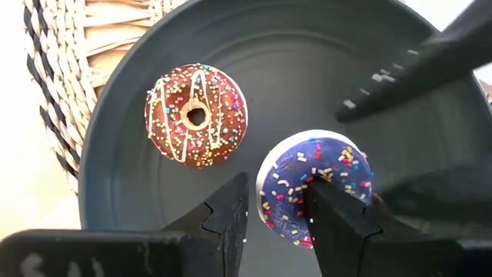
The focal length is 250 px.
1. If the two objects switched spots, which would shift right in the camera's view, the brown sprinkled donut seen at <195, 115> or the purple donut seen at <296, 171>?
the brown sprinkled donut
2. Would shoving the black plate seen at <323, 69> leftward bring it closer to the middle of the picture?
yes
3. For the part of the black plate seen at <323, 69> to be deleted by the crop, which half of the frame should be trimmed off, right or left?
right
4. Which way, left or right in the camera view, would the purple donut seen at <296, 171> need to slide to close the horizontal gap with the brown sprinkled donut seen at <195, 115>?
left
